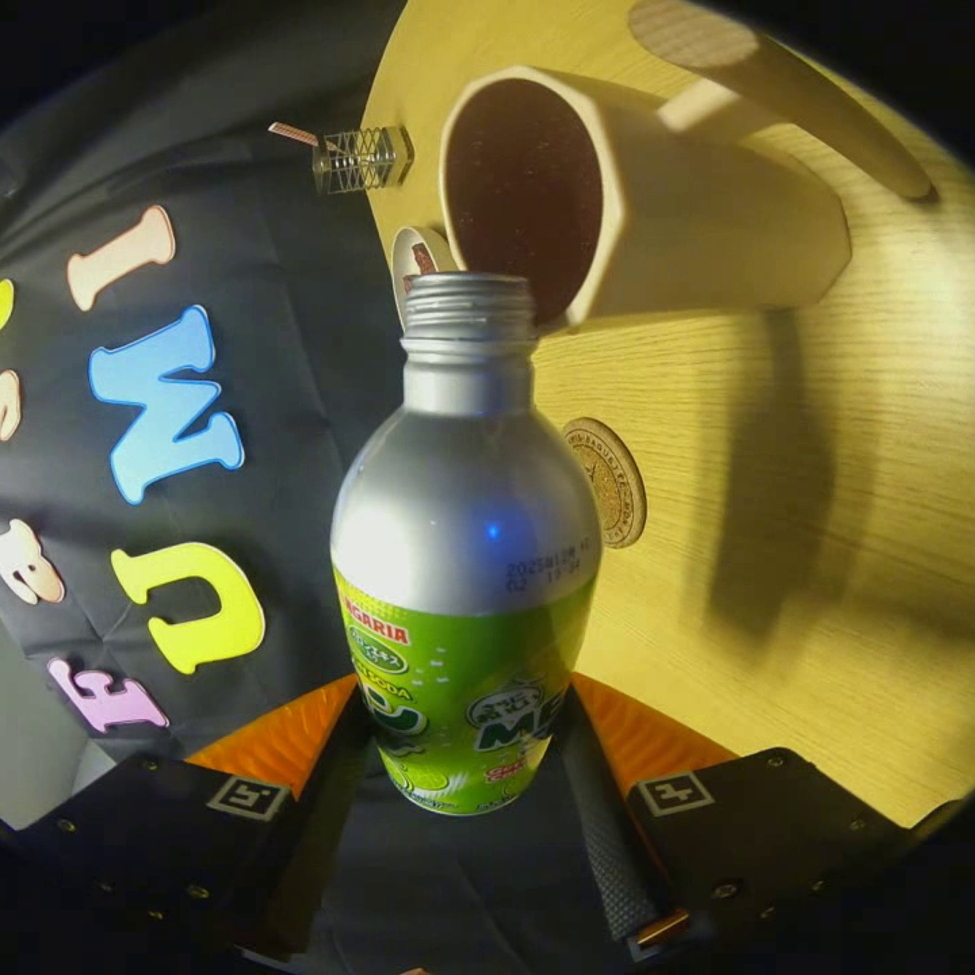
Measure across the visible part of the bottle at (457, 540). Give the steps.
True span ≈ 5.9 cm
Opposite edges: (334, 509), (598, 577)
Apparent span = √((598 - 334)² + (577 - 509)²) = 273 px
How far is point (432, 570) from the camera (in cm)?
7.9
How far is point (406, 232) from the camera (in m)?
0.40
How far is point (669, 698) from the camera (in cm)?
27.3
